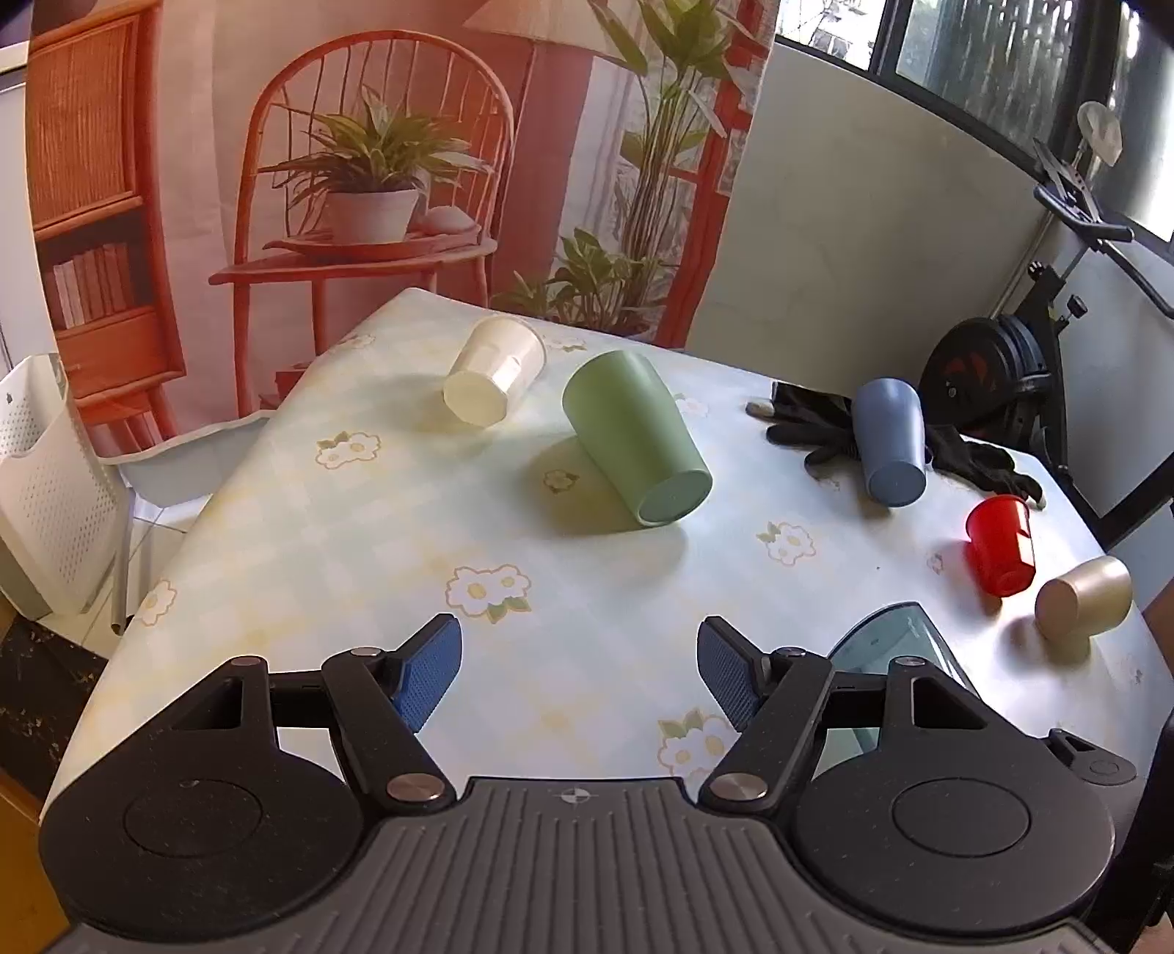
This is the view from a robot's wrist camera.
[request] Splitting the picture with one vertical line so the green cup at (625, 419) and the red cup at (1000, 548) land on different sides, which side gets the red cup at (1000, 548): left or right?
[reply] right
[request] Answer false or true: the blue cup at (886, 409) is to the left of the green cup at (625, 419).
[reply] false
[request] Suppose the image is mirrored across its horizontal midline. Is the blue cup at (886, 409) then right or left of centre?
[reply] right
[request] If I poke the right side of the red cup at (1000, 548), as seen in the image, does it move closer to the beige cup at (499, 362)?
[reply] yes
